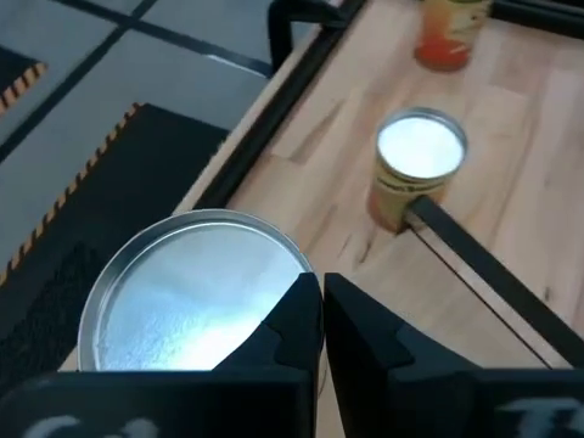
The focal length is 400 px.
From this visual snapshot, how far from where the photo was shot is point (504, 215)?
1.213ft

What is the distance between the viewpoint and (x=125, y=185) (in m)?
1.425

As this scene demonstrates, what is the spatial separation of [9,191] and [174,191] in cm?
67.4

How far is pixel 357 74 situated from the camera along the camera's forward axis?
46.0 cm

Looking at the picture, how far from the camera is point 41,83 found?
5.658ft

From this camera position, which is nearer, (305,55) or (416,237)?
(416,237)

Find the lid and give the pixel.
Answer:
(274,263)

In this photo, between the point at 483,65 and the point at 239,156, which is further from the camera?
the point at 483,65

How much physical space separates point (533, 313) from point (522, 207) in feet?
0.822

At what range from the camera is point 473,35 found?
0.420 m

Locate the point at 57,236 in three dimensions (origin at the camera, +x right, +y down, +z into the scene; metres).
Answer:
(-0.824, 0.062, 1.358)

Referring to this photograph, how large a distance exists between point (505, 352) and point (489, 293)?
0.028 metres

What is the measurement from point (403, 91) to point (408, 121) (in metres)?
0.152

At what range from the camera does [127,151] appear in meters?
1.495

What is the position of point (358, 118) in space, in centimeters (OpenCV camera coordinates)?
(7.2, -10.9, 43.2)

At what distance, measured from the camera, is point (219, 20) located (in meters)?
1.805

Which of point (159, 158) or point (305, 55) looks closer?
point (305, 55)

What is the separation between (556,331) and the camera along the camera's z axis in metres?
0.154
